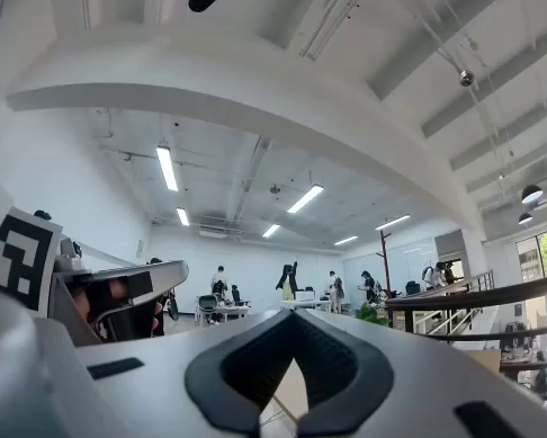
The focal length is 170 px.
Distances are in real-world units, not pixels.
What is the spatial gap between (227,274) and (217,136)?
479.7 cm

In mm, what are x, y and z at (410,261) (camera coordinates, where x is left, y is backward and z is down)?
(-4661, -4656, 1443)

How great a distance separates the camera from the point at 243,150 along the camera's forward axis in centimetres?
321.1

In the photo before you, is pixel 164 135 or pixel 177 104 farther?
pixel 164 135

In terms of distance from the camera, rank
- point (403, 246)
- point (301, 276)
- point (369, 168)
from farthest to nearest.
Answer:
point (301, 276), point (403, 246), point (369, 168)

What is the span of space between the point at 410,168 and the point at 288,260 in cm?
586.2

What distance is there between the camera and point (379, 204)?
16.488 ft

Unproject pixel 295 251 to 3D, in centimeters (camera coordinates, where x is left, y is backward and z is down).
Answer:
(-92.0, -706.4, 138.5)

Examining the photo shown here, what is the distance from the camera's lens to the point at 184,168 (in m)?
3.67

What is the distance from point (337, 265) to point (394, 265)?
2587mm

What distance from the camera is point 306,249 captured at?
7216 mm

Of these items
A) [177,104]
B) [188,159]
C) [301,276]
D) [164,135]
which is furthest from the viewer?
[301,276]

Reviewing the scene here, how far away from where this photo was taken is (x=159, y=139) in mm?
2847

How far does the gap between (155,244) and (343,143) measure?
22.454ft

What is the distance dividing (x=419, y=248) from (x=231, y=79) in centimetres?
650.9

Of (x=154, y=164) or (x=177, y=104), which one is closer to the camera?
(x=177, y=104)

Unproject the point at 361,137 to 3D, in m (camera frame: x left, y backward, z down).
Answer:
(-0.790, -1.357, -0.754)

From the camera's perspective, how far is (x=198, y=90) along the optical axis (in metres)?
0.90

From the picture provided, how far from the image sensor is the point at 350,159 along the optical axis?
1.35m

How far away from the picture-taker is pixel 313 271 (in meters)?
6.96

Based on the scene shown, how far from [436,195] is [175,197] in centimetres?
599.9

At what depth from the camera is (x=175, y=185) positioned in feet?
10.32
